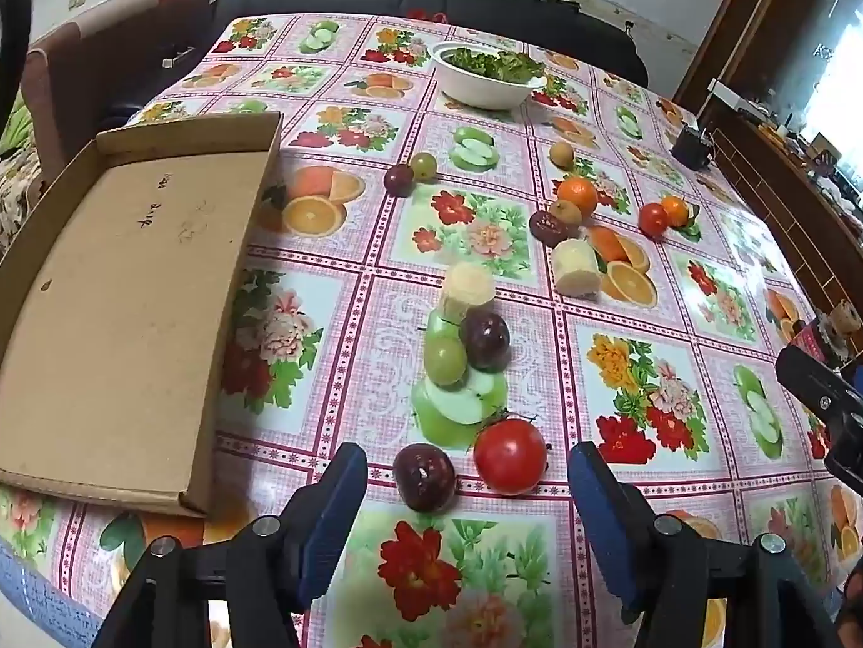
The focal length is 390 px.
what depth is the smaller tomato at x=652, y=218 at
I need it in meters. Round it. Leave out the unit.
0.32
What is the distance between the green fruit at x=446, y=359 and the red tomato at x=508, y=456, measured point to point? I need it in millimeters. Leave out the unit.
58
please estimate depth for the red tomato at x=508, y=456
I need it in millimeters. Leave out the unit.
154
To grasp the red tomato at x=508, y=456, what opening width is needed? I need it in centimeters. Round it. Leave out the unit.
3
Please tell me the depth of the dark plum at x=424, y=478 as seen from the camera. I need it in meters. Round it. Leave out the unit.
0.14
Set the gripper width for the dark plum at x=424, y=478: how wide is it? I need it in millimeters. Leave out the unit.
24
